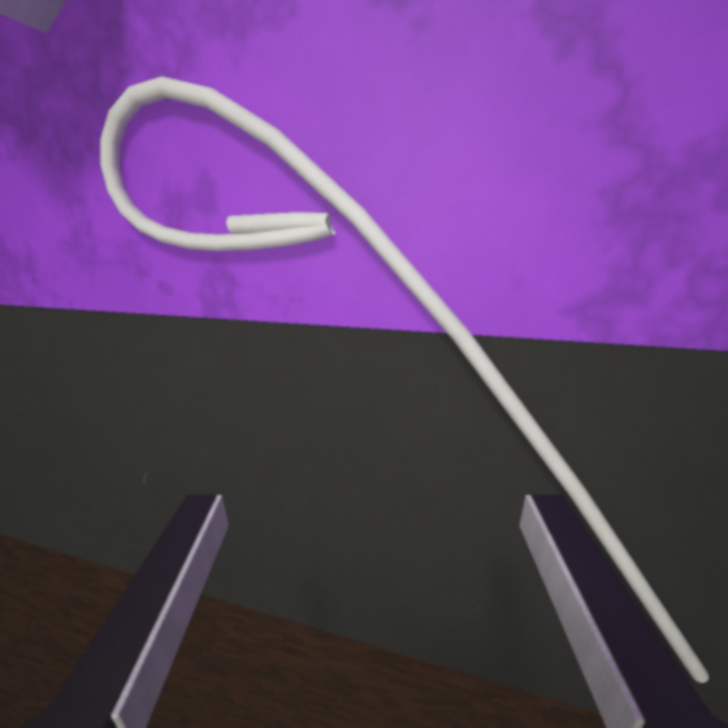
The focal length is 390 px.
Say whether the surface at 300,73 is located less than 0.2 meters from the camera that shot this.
Yes
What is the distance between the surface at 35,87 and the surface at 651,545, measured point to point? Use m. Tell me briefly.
It comes to 0.279 meters.
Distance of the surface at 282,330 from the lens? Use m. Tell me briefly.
Somewhere near 0.151 meters.
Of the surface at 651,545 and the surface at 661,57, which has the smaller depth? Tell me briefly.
The surface at 661,57, I think.
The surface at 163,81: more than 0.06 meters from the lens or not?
Yes
